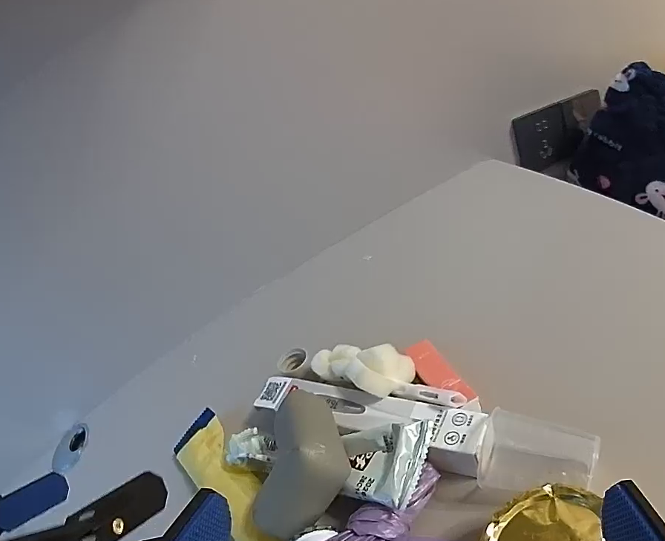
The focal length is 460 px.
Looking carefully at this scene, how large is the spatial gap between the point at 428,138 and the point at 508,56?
0.150m

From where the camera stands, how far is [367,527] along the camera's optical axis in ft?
0.639

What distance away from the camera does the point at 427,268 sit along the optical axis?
1.309ft

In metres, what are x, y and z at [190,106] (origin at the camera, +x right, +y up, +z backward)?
(-0.132, 0.152, -0.383)

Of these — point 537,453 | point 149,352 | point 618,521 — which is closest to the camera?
point 618,521

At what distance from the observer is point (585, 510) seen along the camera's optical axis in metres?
0.152

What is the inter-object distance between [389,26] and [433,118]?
117 millimetres

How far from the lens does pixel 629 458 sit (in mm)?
189

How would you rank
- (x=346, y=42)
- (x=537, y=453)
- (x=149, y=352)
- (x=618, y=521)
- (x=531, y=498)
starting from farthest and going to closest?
1. (x=149, y=352)
2. (x=346, y=42)
3. (x=537, y=453)
4. (x=531, y=498)
5. (x=618, y=521)

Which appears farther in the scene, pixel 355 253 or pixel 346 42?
pixel 355 253

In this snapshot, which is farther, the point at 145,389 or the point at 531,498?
the point at 145,389

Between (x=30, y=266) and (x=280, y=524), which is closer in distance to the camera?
(x=280, y=524)

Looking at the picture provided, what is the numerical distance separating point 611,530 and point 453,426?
0.149 metres

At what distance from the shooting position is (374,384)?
264mm

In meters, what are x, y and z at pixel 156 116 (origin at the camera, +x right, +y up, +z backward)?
(-0.160, 0.143, -0.374)

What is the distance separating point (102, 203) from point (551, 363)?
392mm

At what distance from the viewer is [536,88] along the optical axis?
509mm

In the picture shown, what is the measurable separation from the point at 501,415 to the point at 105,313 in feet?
1.236

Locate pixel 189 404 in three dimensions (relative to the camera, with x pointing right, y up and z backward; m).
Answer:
(-0.133, -0.114, -0.387)

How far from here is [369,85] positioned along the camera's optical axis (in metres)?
0.439

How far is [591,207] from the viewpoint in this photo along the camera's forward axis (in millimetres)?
380

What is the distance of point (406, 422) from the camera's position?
0.241 metres

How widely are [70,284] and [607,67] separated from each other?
723 mm
